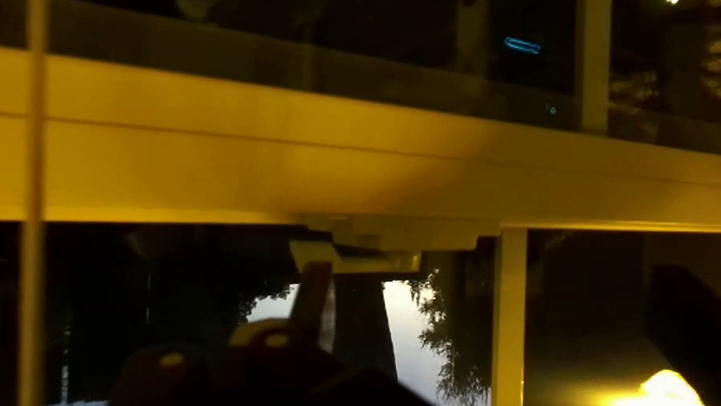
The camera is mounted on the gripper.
Measured from the camera, the point at [253, 149] is 150 millimeters away.
The point at [565, 244] lies at roughly 276 millimeters from the camera.
Weighing the point at [527, 236] against the point at [101, 145] for camera distance, the nearer is the point at [101, 145].
From the look of it, the point at [477, 226] is 192 millimeters from the camera.
